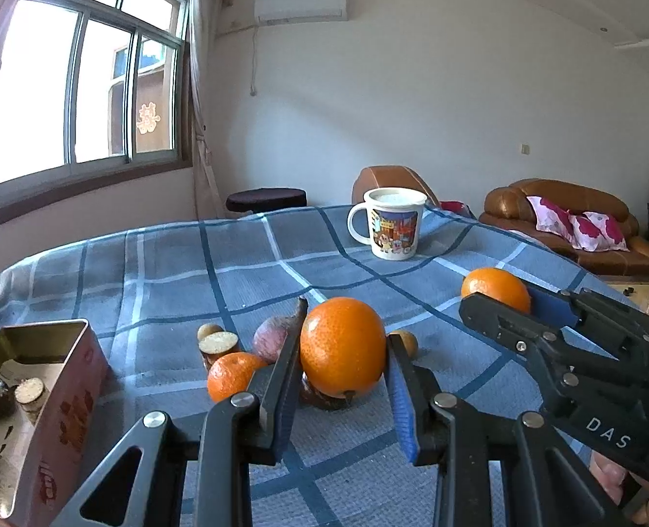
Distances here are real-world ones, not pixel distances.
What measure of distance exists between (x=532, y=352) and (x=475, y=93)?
2.836 m

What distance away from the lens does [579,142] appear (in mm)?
2093

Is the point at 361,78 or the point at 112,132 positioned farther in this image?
the point at 361,78

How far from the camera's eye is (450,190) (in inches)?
97.65

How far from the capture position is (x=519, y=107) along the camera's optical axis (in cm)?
208.4

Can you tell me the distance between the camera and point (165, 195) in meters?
1.908

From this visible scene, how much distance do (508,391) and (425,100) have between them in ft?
8.590

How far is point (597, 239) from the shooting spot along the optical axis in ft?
5.417

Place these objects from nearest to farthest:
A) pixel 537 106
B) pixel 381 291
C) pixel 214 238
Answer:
pixel 381 291
pixel 214 238
pixel 537 106

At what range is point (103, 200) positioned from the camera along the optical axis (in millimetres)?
1269

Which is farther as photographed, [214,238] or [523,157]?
[523,157]

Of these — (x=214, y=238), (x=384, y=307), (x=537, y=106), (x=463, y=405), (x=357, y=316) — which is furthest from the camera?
(x=537, y=106)

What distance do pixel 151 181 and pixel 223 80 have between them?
1256mm

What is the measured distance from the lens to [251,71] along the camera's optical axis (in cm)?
221.5

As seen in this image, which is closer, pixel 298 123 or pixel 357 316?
pixel 357 316

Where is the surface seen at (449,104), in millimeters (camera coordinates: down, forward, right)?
(-1396, 2191, 1072)

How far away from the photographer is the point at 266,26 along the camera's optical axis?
2.031 metres

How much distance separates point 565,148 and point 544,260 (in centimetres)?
305.5

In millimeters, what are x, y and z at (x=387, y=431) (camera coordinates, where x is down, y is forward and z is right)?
(110, 171, 40)

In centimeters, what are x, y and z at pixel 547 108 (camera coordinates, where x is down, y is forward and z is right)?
(-154.5, 203.3, 215.8)

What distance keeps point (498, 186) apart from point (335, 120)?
5.276 ft

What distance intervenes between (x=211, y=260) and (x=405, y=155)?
236.1 cm

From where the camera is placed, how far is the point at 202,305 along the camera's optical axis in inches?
12.94
